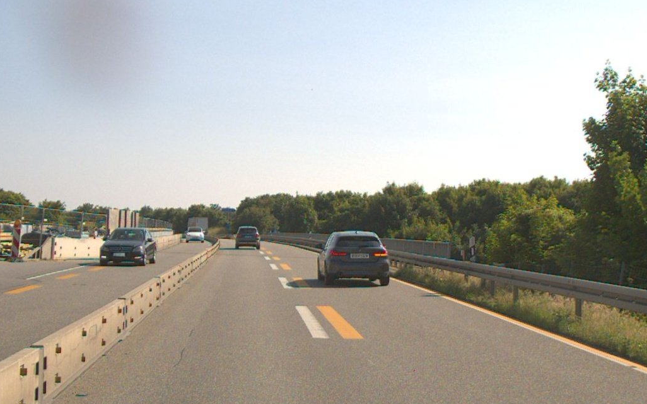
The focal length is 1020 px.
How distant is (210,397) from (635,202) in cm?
1744

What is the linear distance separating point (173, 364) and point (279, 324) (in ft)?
16.8

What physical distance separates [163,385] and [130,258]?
1193 inches

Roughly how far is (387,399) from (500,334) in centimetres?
621

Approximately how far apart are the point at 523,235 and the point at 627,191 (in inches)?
521

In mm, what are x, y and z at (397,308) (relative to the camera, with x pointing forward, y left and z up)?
(20170, -1461, -2006)

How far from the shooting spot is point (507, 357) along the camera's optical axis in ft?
41.9

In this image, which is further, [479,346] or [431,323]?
[431,323]

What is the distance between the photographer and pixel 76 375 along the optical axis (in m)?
10.00

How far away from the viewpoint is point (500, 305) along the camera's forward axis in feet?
66.8

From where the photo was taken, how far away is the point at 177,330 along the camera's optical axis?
15.4 m

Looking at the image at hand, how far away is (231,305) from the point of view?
20.2 metres

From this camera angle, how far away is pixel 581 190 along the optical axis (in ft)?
99.5

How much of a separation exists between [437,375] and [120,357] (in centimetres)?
388

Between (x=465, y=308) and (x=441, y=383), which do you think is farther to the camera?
(x=465, y=308)

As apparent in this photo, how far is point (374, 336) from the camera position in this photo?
49.0ft

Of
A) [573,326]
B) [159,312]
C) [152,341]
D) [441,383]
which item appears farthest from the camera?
[159,312]

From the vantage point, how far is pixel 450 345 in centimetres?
1401

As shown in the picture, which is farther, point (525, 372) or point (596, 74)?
point (596, 74)

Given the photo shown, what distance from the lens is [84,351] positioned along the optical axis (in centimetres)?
1043

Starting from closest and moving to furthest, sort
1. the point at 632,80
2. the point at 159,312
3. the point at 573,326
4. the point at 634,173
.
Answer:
the point at 573,326, the point at 159,312, the point at 634,173, the point at 632,80

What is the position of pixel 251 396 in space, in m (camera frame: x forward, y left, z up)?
(9.43, 0.67, -1.73)

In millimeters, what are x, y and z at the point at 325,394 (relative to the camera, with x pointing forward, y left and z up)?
(9687, -18, -1750)
